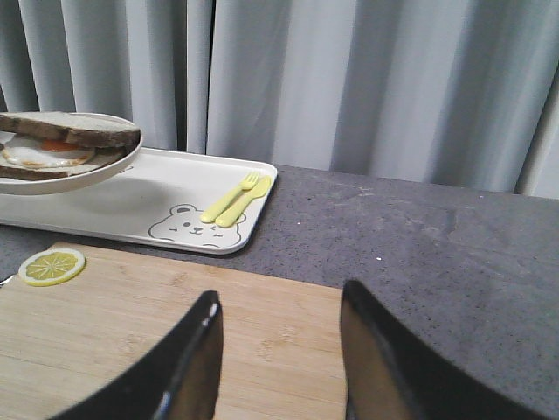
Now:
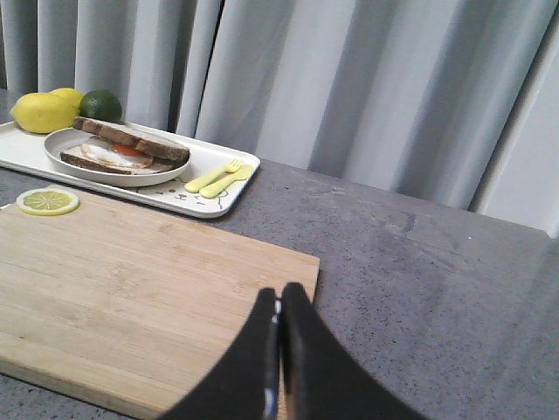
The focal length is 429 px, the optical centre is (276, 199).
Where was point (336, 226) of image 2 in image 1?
[368, 239]
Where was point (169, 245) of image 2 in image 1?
[183, 302]
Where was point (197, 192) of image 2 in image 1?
[213, 221]
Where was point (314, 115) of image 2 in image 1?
[330, 112]
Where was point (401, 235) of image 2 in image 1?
[442, 240]
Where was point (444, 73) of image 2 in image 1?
[470, 45]
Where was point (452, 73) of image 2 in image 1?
[479, 42]
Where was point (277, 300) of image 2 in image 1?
on the gripper
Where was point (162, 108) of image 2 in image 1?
[167, 125]
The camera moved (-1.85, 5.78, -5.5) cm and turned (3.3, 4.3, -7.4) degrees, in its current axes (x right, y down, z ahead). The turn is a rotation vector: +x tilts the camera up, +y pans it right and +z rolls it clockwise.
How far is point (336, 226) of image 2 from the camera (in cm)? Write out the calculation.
Match in image 1: (368, 239)
Lens distortion: small
With the camera's turn undone = (368, 239) rotated by (-3.3, -4.3, 7.4) degrees = (328, 273)
Disparity in y = 273 - 226 = 47 px
Pixels from centre = 273 - 199 = 74 px
Depth = (focal length × move down - pixels from centre × move ahead) / disparity = (429 × 5.78 - 74 × (-5.5)) / 47 = (2479.62 - (-407)) / 47 = 2886.62 / 47 = 61.4 cm
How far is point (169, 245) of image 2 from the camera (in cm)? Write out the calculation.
Match in image 1: (183, 302)
Lens distortion: small
With the camera's turn undone = (183, 302) rotated by (-3.3, -4.3, 7.4) degrees = (132, 315)
Disparity in y = 315 - 245 = 70 px
Pixels from centre = 315 - 199 = 116 px
Depth = (focal length × move down - pixels from centre × move ahead) / disparity = (429 × 5.78 - 116 × (-5.5)) / 70 = (2479.62 - (-638)) / 70 = 3117.62 / 70 = 44.5 cm
